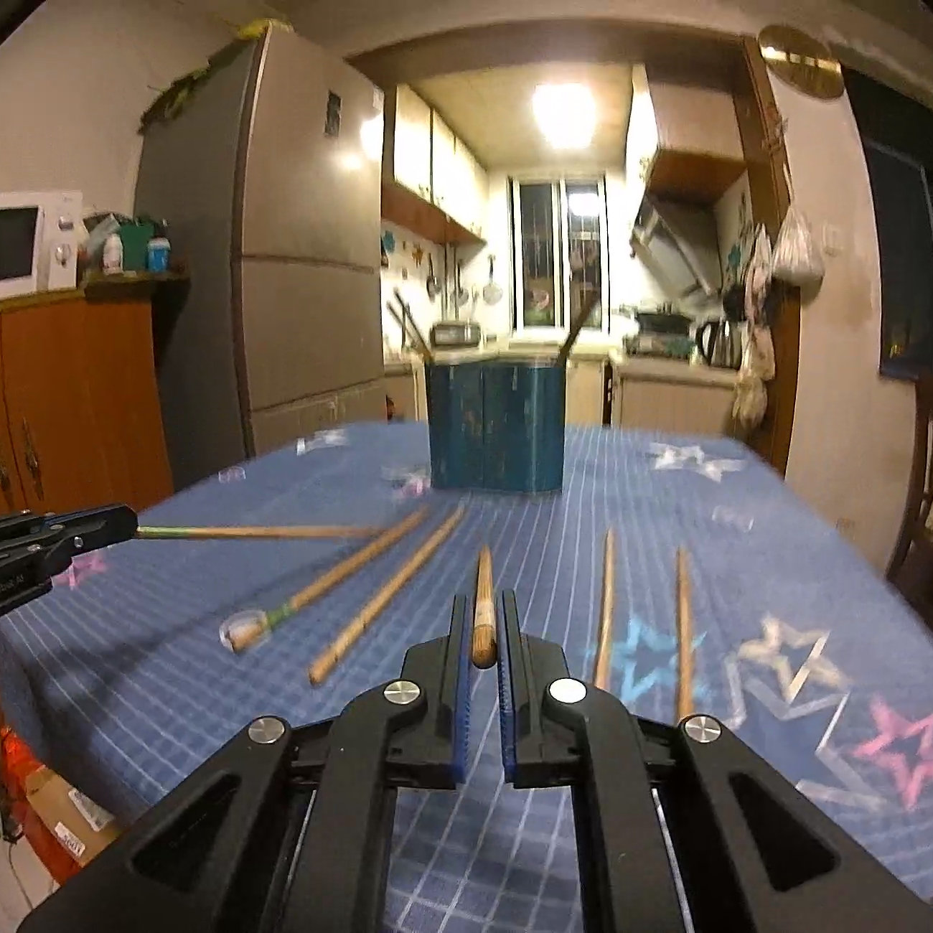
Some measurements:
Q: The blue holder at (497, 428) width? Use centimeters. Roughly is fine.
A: 14 centimeters
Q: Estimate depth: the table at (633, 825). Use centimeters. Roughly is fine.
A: 4 centimeters
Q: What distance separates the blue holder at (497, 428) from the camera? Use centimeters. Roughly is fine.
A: 44 centimeters
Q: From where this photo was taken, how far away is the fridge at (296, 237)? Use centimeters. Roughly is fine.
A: 87 centimeters
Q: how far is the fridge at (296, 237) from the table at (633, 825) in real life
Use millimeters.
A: 1143 millimeters
